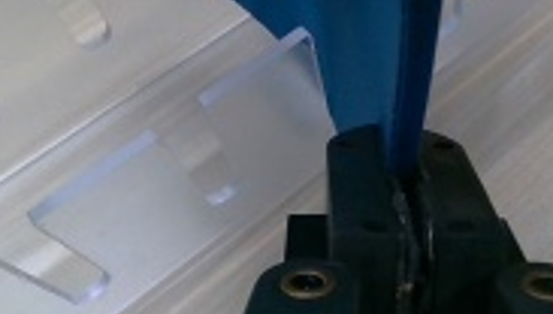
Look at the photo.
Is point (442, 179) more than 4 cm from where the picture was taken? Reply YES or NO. YES
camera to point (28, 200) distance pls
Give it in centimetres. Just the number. 20.6
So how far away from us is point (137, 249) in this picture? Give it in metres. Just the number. 0.162
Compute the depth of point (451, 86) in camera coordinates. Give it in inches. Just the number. 8.2
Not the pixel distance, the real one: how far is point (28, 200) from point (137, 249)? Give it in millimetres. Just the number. 61
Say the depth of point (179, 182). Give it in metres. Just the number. 0.151
